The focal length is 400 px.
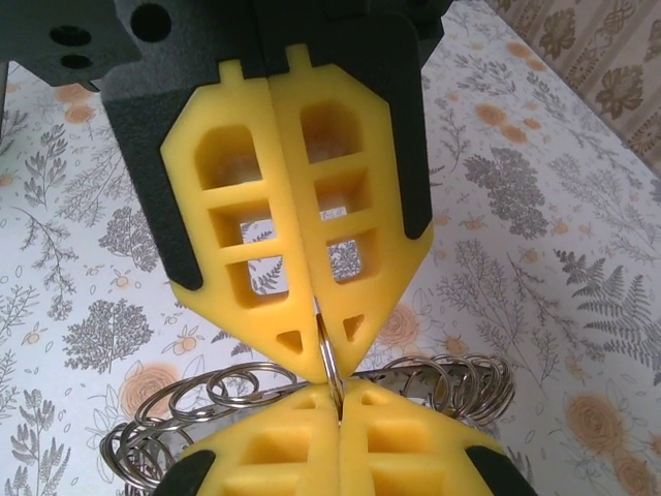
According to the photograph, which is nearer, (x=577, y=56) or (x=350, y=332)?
(x=350, y=332)

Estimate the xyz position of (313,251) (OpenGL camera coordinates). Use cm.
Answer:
(-0.4, -0.1, -7.9)

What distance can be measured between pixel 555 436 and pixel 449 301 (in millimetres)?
129

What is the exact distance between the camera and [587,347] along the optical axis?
35.0cm

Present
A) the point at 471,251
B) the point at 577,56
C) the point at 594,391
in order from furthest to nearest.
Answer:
the point at 577,56, the point at 471,251, the point at 594,391

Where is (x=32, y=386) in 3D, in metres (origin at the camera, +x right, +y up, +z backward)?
(-0.213, -0.099, -0.283)

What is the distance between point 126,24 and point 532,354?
365mm

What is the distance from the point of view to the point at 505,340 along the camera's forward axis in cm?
34.4

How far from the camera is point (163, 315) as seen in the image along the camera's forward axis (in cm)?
32.2

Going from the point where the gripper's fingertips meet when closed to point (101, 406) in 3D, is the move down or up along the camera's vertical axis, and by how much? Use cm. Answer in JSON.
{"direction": "down", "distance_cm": 7.6}

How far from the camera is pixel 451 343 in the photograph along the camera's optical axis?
33.7 cm

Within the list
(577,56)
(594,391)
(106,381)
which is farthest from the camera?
(577,56)

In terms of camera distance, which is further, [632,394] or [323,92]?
[632,394]

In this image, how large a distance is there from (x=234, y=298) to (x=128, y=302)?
288 mm

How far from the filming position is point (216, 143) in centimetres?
7.2

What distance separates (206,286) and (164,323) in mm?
270

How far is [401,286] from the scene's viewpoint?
0.276 ft

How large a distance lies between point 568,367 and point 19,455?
412 mm

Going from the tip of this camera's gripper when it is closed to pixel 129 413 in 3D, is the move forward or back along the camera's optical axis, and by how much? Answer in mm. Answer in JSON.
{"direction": "forward", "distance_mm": 187}

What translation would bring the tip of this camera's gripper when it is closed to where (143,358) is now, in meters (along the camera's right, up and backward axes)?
(-0.145, -0.047, -0.209)

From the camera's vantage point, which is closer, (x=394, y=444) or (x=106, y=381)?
(x=394, y=444)

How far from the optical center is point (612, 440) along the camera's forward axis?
1.011ft

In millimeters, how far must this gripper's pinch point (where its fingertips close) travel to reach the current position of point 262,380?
226

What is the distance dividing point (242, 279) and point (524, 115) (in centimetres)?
54.3

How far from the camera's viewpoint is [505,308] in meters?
0.362

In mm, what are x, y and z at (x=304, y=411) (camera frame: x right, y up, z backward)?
(-5, -30, -75)

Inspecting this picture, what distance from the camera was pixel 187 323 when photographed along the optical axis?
32.0 cm
